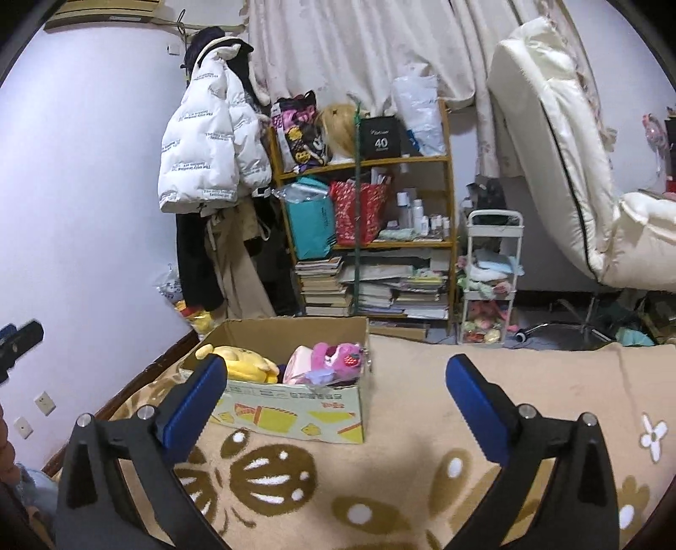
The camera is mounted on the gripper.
Operator: How far away does the white cart near (490, 279) sit from the point where this was shot? Measure in cm. Answer in JSON.
Robot: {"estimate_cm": 80.4}
Operator: Please tell me the depth of the cardboard box near (295, 413) as seen from the camera. Measure in cm. Answer in JSON.
Robot: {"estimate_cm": 27.6}
Operator: What depth would a depth sensor at the camera report for the pink plush toy near (338, 358)? Measure in cm. Answer in JSON.
Robot: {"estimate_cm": 31.4}
Operator: Estimate, in the real 3D scene, the distance from the wooden shelf near (394, 245) to the beige patterned blanket near (422, 401). Measure in cm. Answer in JSON.
Robot: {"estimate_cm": 73.9}
